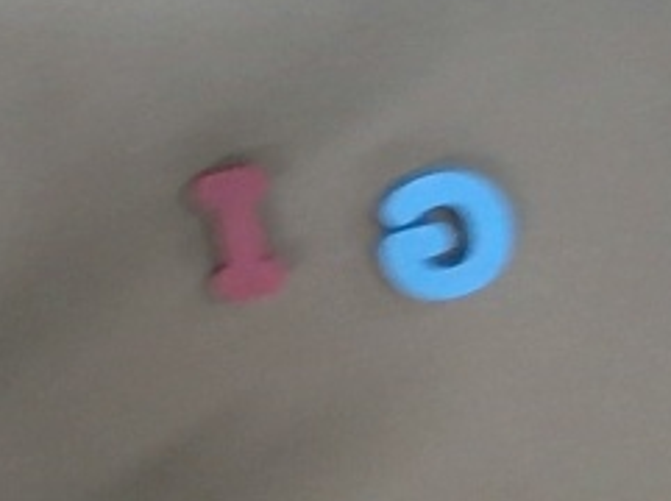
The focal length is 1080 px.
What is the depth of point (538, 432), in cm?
27.6
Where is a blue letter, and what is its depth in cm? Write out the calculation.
Location: (438, 257)
Endpoints: (445, 168), (445, 299)
Size in pixels = 299 - 168 = 131 px
True size ≈ 3.2 cm
Depth = focal length × true size / size in pixels = 1080 × 3.2 / 131 = 26.4 cm
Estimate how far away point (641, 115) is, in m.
0.26
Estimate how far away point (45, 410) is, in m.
0.27
